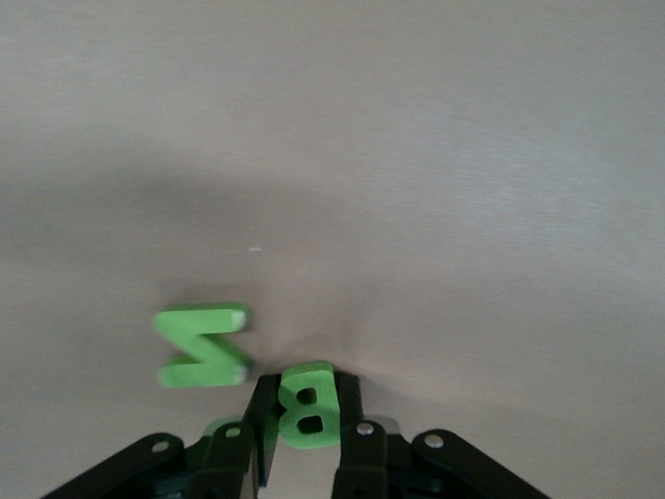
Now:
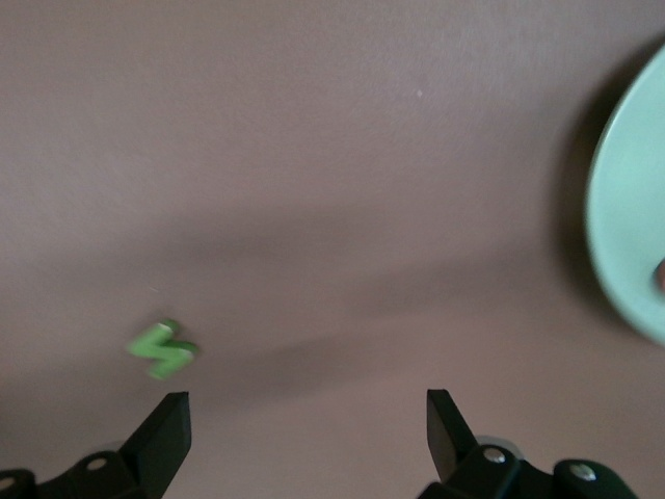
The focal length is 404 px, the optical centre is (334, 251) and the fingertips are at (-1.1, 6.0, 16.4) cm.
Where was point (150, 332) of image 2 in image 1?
[206, 311]
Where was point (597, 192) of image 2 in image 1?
out of view
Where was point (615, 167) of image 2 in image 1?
out of view
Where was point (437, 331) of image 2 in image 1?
out of view
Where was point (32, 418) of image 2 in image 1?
out of view
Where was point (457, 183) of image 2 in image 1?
out of view
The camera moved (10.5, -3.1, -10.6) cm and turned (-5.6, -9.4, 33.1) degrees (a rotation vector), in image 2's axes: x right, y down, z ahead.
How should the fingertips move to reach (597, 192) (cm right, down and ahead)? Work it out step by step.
Same point in image 1: out of view, so can't triangulate
Estimated depth ≈ 22.1 cm
Right of the camera ≈ 14.6 cm
Down from the camera ≈ -3.2 cm
Offset = (right, down, depth) - fingertips = (14.6, -3.2, 22.1) - (-1.1, 6.0, 16.4) = (15.7, -9.2, 5.7) cm
Between the fingers? no
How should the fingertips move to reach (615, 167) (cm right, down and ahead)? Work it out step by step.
Same point in image 1: out of view, so can't triangulate
Estimated depth ≈ 23.2 cm
Right of the camera ≈ 16.4 cm
Down from the camera ≈ -4.9 cm
Offset = (right, down, depth) - fingertips = (16.4, -4.9, 23.2) - (-1.1, 6.0, 16.4) = (17.5, -10.9, 6.8) cm
Between the fingers? no
